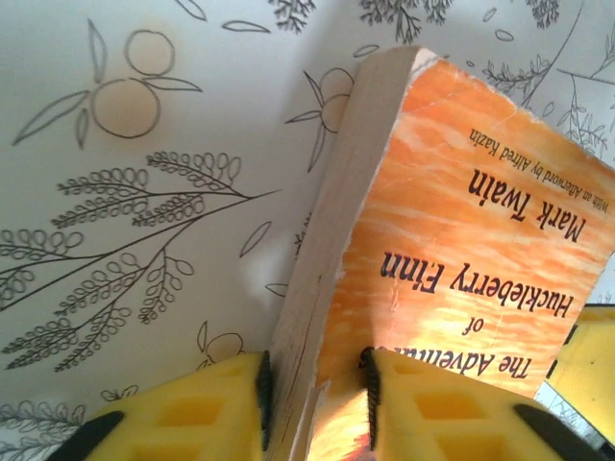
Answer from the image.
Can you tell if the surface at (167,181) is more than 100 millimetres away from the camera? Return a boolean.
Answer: false
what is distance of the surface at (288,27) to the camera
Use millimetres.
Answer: 80 millimetres
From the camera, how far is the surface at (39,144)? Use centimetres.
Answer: 6.4 centimetres
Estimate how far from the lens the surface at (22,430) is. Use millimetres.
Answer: 77 millimetres
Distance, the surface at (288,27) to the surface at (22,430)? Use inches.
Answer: 4.0 inches
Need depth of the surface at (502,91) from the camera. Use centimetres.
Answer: 12.0 centimetres
